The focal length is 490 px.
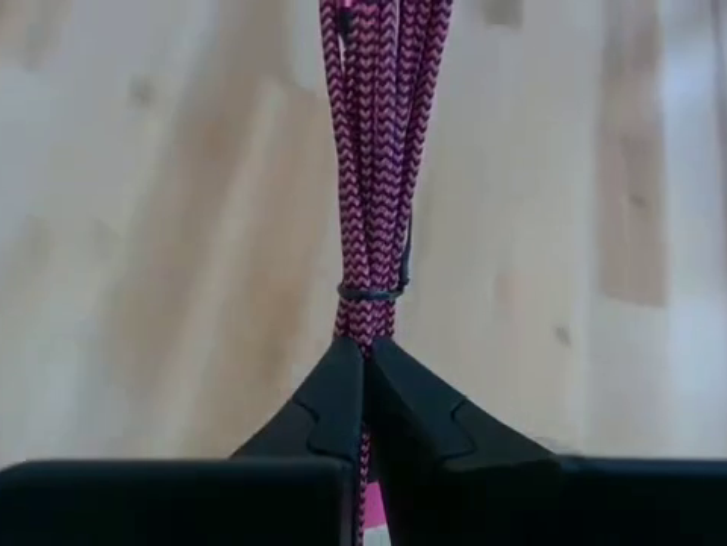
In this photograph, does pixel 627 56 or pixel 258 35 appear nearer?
pixel 258 35

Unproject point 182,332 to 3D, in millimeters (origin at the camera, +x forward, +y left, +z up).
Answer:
(199, 76, -25)

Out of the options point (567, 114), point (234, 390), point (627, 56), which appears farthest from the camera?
point (627, 56)

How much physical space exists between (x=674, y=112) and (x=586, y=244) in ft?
0.37

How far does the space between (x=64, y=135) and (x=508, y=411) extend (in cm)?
23.5

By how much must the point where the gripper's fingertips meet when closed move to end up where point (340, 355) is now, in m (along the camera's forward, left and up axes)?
(-0.015, 0.005, 0.004)

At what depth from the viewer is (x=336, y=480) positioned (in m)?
0.04

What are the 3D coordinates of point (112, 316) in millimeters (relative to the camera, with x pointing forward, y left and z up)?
(194, 104, -18)

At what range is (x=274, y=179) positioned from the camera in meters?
0.23

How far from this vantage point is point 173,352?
0.20m

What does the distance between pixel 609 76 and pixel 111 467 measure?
1.096ft

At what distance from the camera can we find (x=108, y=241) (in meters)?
0.20

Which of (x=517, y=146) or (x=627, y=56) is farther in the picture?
(x=627, y=56)

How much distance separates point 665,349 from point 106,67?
30.4 cm

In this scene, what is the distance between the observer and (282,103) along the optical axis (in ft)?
0.80

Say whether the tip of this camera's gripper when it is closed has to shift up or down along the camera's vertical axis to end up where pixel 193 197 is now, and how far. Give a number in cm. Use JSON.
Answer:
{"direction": "up", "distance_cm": 5.4}

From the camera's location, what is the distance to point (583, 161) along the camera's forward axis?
27.3 centimetres

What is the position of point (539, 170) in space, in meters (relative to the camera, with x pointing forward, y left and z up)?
(0.265, -0.091, 0.053)

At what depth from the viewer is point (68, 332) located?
18.8 centimetres

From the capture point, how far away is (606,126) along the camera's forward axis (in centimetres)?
28.5

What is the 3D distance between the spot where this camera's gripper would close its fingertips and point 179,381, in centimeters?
11.4

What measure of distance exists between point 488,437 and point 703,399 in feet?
0.76

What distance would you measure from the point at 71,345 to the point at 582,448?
22.1 cm

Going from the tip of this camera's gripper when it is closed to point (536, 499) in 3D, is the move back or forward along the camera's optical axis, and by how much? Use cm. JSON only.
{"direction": "back", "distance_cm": 7.1}

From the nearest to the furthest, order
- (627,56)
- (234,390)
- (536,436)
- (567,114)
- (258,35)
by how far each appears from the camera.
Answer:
(234,390)
(536,436)
(258,35)
(567,114)
(627,56)

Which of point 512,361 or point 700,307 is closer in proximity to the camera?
point 512,361

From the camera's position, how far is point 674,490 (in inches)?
1.47
